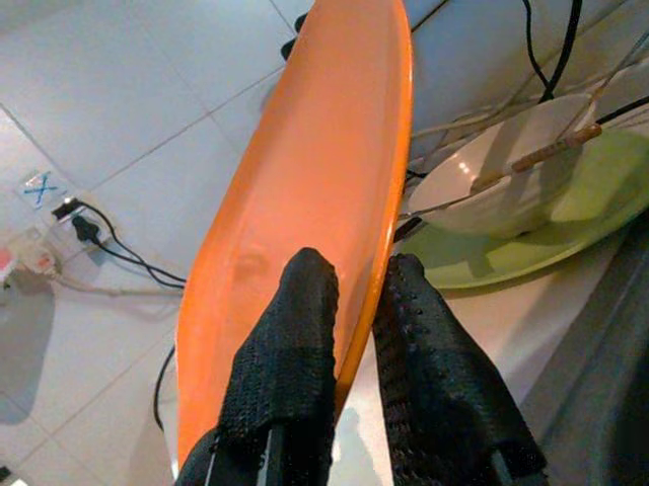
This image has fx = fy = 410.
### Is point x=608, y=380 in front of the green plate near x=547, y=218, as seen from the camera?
yes

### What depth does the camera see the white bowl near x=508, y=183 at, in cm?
26.2 centimetres

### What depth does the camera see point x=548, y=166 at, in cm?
25.6 centimetres

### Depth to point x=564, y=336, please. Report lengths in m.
0.217 metres

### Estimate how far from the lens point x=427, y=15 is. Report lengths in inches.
18.3 inches

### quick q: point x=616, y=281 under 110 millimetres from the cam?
no

